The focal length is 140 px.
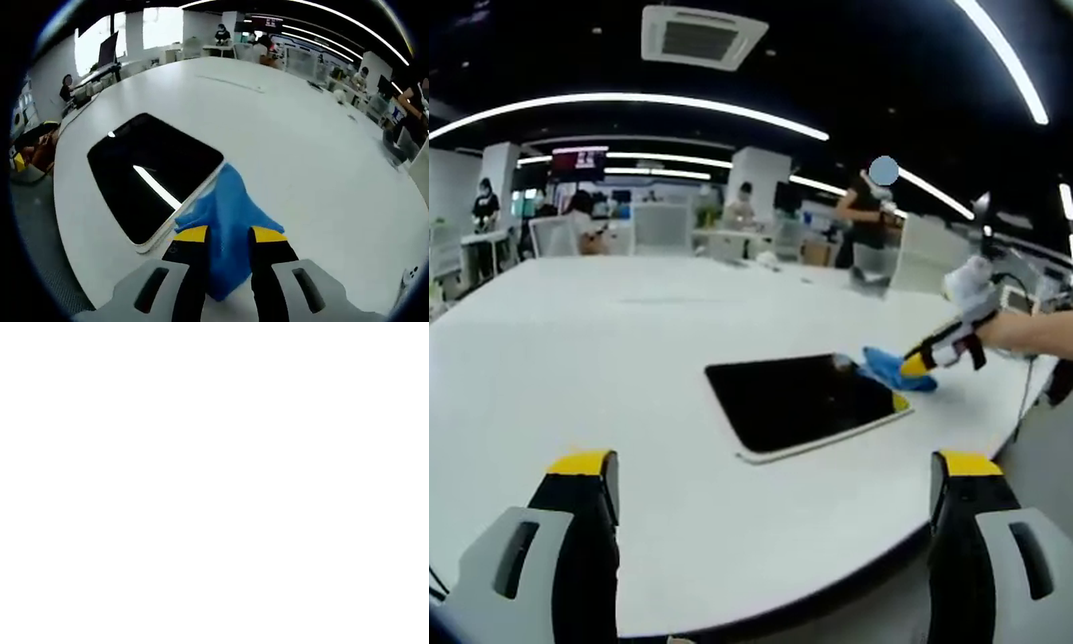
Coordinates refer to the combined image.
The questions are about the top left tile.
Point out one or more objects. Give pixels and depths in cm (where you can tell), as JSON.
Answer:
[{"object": "big white table", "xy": [315, 167], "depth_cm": 19.2}, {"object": "dark rectangular mirror", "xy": [152, 171]}, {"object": "crumpled blue cleaning cloth", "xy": [231, 215], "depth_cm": 10.6}]

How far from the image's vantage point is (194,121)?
0.247 m

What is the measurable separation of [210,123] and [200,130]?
0.090 ft

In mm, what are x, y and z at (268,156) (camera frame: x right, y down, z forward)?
(67, -11, 199)

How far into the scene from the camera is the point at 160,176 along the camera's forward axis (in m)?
0.160

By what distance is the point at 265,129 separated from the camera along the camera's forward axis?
24.5 centimetres

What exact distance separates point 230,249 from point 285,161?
154 mm

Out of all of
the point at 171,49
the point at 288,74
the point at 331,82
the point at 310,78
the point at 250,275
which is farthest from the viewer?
the point at 171,49

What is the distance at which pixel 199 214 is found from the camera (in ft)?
0.415

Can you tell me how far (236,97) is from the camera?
33.1 centimetres

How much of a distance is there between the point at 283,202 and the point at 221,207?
0.084 metres

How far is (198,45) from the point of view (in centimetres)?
265.5

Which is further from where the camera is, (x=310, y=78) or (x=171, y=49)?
(x=171, y=49)

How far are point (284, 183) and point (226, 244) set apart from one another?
115 millimetres

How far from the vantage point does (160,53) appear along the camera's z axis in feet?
10.485

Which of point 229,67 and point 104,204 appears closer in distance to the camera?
point 104,204

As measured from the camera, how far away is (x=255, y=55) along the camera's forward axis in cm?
154.8

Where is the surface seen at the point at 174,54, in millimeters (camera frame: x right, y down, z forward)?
(-1496, -3326, 3157)
